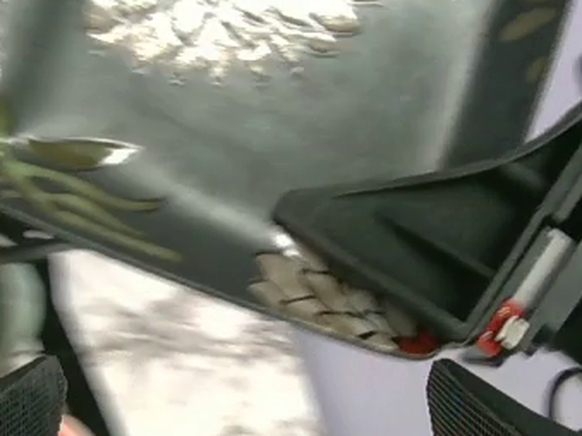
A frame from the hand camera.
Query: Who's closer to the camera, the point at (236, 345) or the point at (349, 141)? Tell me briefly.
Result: The point at (349, 141).
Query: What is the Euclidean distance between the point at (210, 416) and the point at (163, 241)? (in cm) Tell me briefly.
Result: About 50.6 cm apart.
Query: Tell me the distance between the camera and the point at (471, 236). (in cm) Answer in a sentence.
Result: It's 24.1 cm away.
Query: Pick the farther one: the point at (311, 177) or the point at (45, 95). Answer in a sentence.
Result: The point at (311, 177) is the farther one.
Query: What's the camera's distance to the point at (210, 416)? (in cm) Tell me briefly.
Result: 69.0 cm or so.
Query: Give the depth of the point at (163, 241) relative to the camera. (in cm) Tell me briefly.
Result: Estimated at 22.7 cm.
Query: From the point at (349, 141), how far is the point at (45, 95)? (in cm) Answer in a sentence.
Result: It's about 11.0 cm.
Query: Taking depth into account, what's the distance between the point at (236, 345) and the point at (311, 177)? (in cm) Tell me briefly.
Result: Estimated: 55.2 cm.
